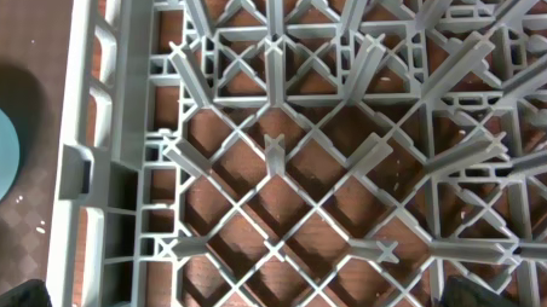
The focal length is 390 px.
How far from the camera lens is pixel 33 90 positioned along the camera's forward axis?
0.306 meters

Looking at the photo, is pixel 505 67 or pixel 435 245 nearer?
pixel 435 245

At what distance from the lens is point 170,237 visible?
0.870 feet

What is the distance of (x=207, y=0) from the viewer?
310 millimetres

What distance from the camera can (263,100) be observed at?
0.283m

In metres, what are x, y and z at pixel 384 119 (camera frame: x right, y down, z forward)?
(0.075, -0.023, 0.278)

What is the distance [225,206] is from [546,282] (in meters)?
0.215

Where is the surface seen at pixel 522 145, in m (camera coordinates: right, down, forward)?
(0.167, -0.005, 0.281)

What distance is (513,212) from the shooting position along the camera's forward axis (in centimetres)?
27.1

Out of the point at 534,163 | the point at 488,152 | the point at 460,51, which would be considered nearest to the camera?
the point at 488,152

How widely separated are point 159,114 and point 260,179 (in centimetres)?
9.3

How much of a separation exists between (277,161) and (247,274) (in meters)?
0.085

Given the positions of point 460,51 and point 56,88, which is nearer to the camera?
point 460,51

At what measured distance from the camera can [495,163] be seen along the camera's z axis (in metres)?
0.272

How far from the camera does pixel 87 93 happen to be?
207mm

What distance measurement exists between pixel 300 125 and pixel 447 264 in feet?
0.441

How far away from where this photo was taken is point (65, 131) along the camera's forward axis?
0.642ft

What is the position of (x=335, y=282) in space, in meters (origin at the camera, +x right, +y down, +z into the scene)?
(0.042, 0.088, 0.271)

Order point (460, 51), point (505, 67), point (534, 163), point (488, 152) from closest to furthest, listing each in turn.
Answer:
point (488, 152)
point (460, 51)
point (534, 163)
point (505, 67)

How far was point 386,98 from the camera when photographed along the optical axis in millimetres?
283

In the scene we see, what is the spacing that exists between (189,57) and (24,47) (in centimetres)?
18.9

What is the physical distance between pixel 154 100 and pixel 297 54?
0.113 metres

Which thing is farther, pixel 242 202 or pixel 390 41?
pixel 390 41
